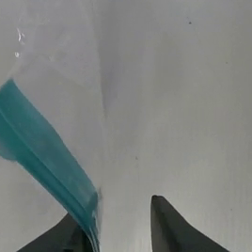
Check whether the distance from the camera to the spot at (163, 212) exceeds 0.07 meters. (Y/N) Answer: Y
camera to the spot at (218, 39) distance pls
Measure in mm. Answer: 259 millimeters
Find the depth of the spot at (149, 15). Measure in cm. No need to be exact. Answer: 28 centimeters
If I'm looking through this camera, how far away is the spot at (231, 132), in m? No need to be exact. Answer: 0.26 meters
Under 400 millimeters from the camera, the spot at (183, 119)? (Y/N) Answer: Y
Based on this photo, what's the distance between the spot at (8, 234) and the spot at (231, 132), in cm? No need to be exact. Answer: 22 centimeters
